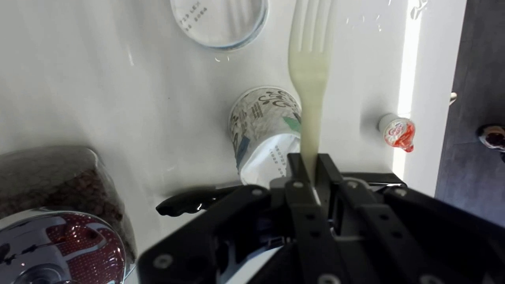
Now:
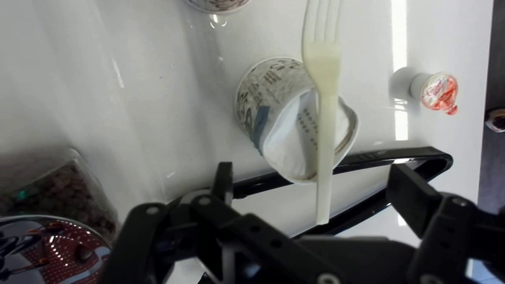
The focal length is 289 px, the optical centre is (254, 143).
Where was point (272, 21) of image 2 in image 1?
[264, 60]
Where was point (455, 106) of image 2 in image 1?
[412, 145]
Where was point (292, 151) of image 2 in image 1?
[264, 176]
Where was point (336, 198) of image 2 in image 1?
hidden
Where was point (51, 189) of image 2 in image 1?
[77, 187]
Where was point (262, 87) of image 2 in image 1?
[248, 118]
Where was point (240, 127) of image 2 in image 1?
[231, 143]
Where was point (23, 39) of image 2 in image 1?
[59, 57]
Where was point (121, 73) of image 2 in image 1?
[136, 91]
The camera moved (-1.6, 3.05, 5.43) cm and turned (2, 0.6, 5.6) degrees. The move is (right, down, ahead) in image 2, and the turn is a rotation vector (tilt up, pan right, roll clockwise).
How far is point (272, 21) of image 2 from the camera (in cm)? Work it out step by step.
Match in image 1: (264, 60)
Lens distortion: small
Without the rotation = (264, 60) rotated by (-2, -0.6, -5.6) degrees = (253, 70)
Parallax in y = 70 - 21 = 49 px
Pixels from centre = 70 - 143 = -73 px
Depth = (focal length * move down - pixels from centre * move ahead) / parallax = (289 * 3.05 - (-73) * 5.43) / 49 = (881.45 - (-396.39)) / 49 = 1277.84 / 49 = 26.1 cm
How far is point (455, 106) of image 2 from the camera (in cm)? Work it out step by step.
Match in image 1: (412, 145)
Lens distortion: small
Without the rotation = (412, 145) rotated by (-2, -0.6, -5.6) degrees = (408, 140)
Parallax in x = 408 - 455 = -47 px
Pixels from centre = 408 - 254 = 154 px
Depth = (focal length * move right - pixels from centre * move ahead) / parallax = (289 * (-1.6) - 154 * 5.43) / (-47) = (-462.4 - 836.22) / (-47) = -1298.62 / (-47) = 27.6 cm
